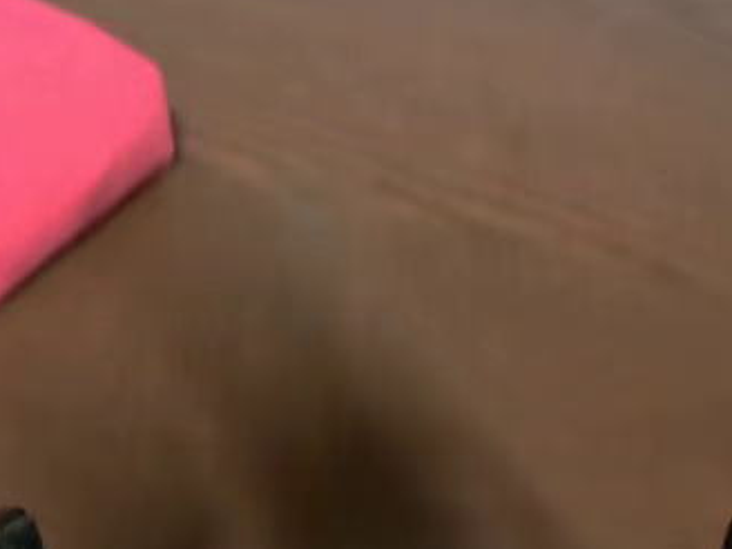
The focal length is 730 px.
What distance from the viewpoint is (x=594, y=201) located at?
0.341 metres

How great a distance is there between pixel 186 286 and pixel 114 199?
46mm

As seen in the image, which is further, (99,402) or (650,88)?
(650,88)

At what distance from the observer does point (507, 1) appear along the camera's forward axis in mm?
439

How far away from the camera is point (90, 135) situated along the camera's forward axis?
0.263 meters

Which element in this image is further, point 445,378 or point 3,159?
point 445,378

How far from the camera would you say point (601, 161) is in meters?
0.361

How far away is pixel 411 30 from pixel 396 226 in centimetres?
14.7

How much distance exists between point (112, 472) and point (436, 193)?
0.179 m

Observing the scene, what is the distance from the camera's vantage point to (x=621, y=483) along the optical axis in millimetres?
253

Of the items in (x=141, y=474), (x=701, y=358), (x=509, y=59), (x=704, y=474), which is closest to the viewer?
(x=141, y=474)

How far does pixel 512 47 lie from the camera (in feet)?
1.341

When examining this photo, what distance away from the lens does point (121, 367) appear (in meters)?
0.248

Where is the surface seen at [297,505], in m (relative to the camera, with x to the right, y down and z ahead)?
(-0.021, 0.073, 0.229)

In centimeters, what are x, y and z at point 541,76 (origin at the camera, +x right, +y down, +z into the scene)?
(9.6, -10.8, 39.7)

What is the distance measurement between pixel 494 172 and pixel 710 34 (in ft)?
0.745

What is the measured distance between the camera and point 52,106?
9.97 inches

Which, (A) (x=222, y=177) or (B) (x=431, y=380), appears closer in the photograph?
(B) (x=431, y=380)

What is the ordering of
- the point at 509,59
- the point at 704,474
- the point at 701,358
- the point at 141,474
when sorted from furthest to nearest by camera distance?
1. the point at 509,59
2. the point at 701,358
3. the point at 704,474
4. the point at 141,474

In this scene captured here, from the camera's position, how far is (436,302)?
11.38 inches

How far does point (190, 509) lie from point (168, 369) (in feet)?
0.166

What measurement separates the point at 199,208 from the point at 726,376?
226 mm

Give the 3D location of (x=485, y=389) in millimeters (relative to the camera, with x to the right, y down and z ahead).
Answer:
(44, 43, 268)
